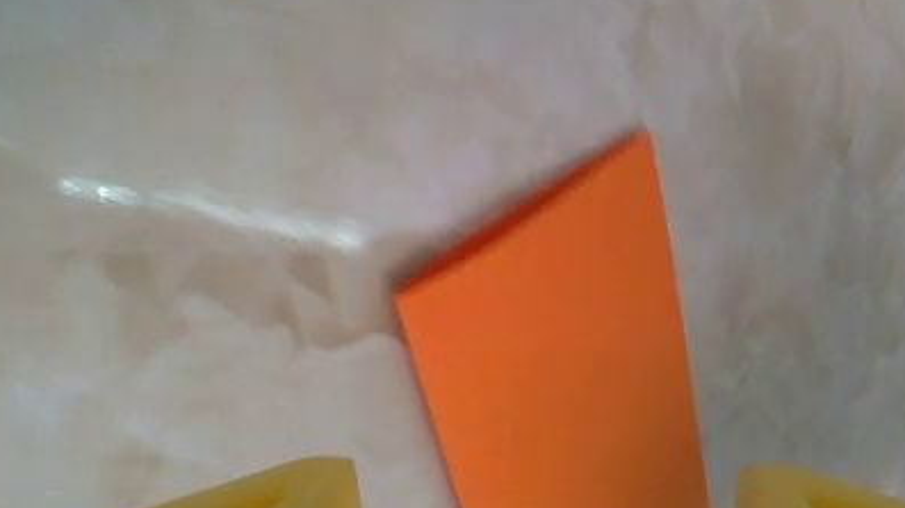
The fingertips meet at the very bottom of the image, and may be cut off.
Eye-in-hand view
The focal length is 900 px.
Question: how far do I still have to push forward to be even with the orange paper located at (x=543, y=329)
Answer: Approximately 5.0 inches.

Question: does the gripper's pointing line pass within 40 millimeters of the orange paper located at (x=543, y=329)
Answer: no

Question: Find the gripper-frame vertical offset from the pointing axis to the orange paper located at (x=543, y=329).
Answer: Down 2.7 inches.

